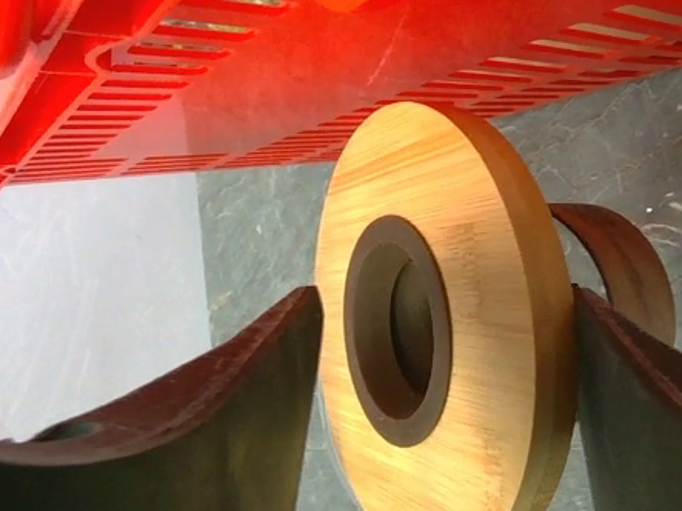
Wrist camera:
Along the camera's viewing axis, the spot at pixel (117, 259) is 29.8 in out.
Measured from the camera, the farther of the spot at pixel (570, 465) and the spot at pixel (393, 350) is the spot at pixel (570, 465).
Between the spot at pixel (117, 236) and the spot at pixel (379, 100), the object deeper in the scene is the spot at pixel (117, 236).
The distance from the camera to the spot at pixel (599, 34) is 7.2 in.
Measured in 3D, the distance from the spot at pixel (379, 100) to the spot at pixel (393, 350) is 3.8 in.
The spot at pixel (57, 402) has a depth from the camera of 28.1 in.
